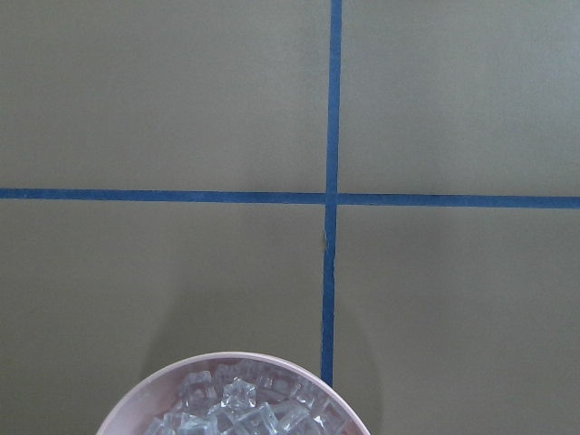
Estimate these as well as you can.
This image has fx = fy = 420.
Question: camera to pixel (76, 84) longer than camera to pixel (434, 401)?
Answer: Yes

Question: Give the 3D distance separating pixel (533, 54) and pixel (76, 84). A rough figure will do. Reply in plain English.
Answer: My estimate is 17 in.

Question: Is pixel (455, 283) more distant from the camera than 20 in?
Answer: No

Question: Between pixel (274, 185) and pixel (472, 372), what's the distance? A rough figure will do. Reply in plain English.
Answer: Somewhere around 9 in.

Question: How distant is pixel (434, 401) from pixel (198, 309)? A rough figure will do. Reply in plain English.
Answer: ~8 in

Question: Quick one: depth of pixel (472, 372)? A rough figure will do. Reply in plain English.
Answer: The camera is 14 in from pixel (472, 372).

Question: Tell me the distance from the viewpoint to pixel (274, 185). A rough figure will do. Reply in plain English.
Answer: It's 15 in away.

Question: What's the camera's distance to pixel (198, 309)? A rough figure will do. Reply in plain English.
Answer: Its depth is about 15 in.

